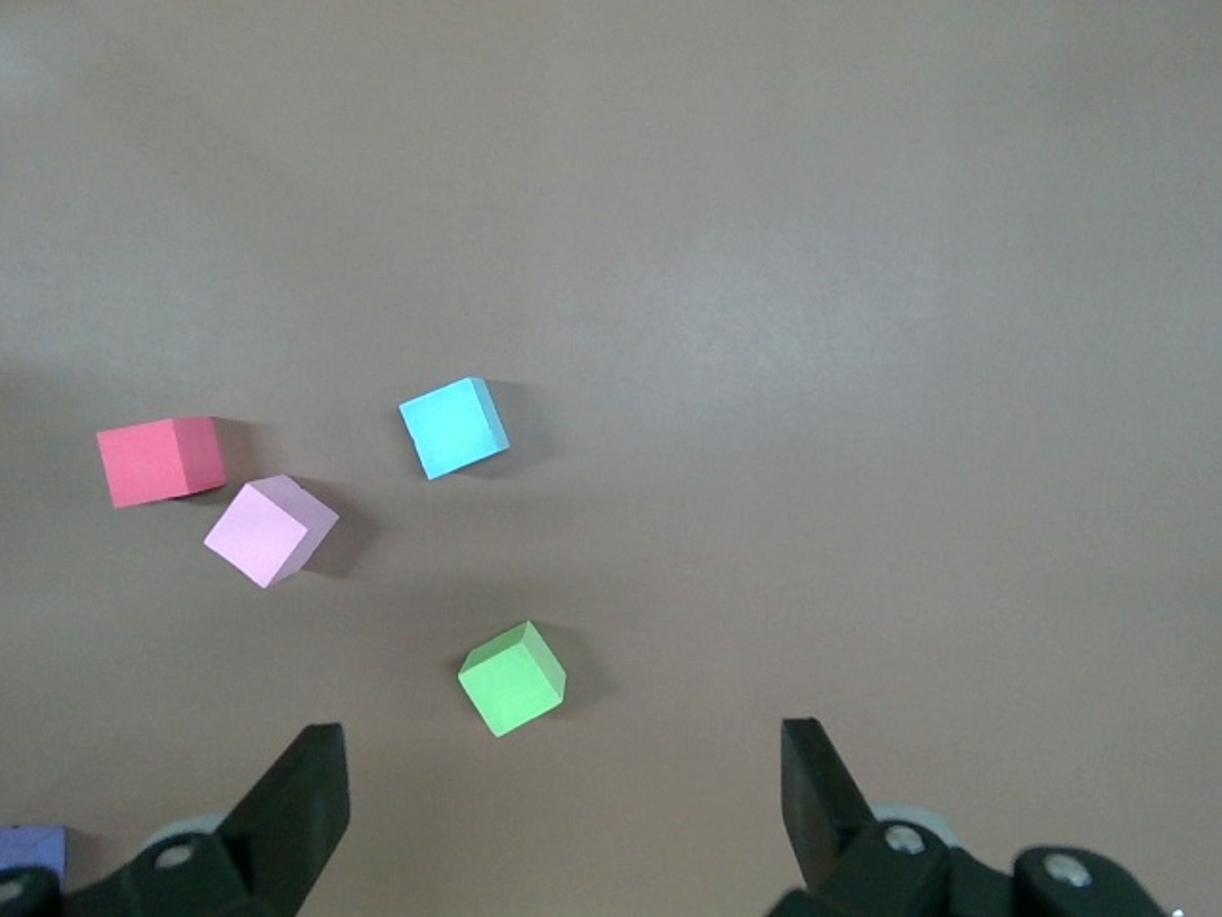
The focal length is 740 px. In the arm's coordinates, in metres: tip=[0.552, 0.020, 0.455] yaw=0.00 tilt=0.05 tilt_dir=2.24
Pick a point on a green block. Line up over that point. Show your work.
Green block: at (510, 677)
Going straight down, the gripper lands at: (613, 489)
Offset right in the picture ≈ -0.080 m
Offset up in the picture ≈ -0.139 m
Picture right, in the arm's axes = (cos(yaw), sin(yaw)) = (cos(0.00), sin(0.00)) = (1.000, 0.000)
Picture up, in the arm's axes = (-sin(yaw), cos(yaw)) = (0.000, 1.000)
Move = offset right * picture right + offset up * picture up = -0.080 * (1.000, 0.000) + (-0.139) * (0.000, 1.000) = (-0.080, -0.139) m
New position = tip + move = (0.552, 0.020) + (-0.080, -0.139) = (0.472, -0.119) m
Distance to move = sqrt((-0.080)^2 + (-0.139)^2) = 0.160 m
Lined up before the move (within 0.02 m)? 0.160 >= 0.02, so no
